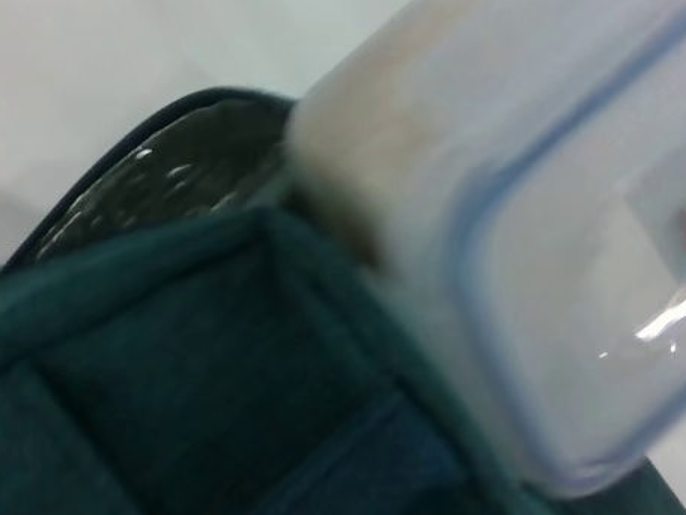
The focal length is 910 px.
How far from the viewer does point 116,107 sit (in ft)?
1.373

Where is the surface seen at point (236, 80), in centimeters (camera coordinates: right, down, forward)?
(-5.8, -9.6, 49.5)

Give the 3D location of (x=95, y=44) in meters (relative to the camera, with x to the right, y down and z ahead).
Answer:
(-0.117, -0.101, 0.427)

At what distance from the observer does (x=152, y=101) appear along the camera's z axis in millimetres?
438

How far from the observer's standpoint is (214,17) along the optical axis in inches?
19.90

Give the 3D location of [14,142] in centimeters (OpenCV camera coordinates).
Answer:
(-13.3, -4.7, 36.6)

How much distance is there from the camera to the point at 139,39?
1.481 feet

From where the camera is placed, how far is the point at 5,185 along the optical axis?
13.91 inches

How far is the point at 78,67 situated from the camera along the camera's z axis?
0.412 metres

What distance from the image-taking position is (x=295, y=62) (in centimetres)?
54.5

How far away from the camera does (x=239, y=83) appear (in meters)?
0.496

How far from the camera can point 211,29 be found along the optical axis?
49.8cm

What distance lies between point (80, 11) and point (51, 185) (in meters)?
0.106
